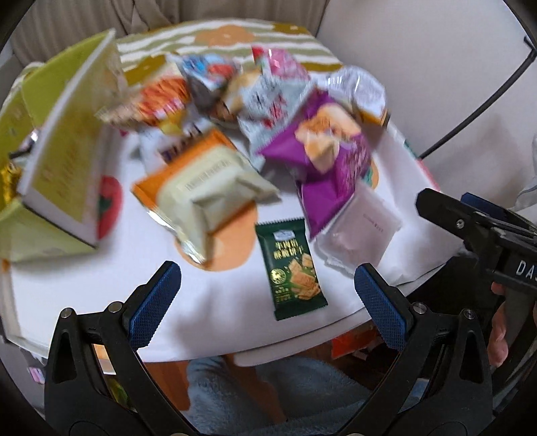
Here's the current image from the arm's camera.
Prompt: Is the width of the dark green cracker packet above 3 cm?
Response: Yes

